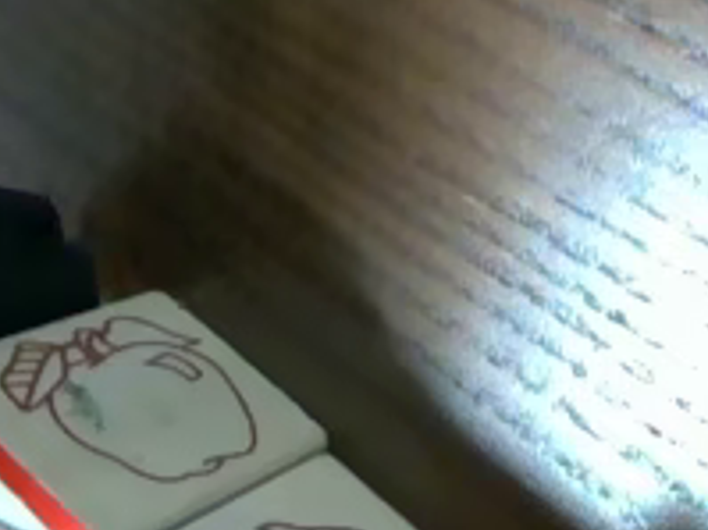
Question: How far away does the point at 539,243 sit from the point where this was shot? No need to be exact.
Answer: 11 centimeters

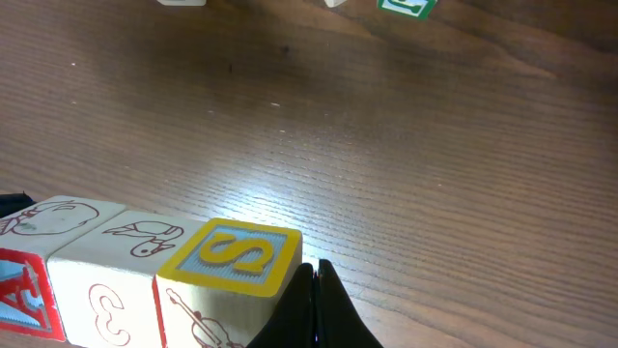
Question: How far away does the point at 341,15 sit from the point where this was shot? No need to be exact.
Answer: 19 centimeters

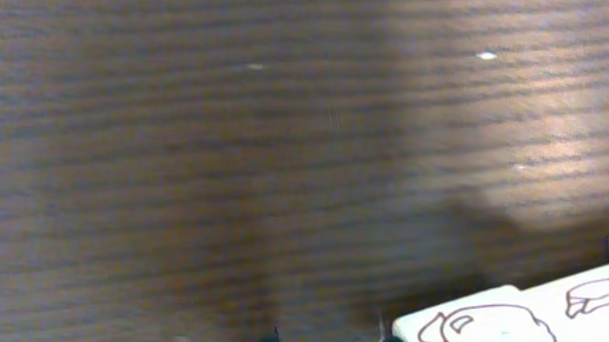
Question: How far away does the point at 590,310 sit from the point where this was shot? No need to be exact.
Answer: 9 centimeters

